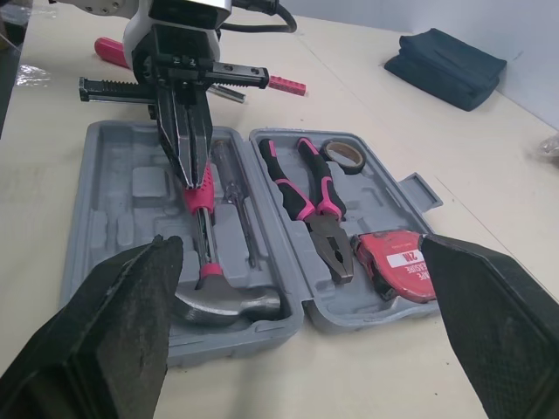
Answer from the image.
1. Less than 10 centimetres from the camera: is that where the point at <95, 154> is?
No.
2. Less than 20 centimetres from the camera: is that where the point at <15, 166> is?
No.
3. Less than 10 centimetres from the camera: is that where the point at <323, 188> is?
No.
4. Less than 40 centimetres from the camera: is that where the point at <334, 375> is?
Yes.
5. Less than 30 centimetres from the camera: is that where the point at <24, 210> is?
Yes.
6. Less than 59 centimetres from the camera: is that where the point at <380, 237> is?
Yes.
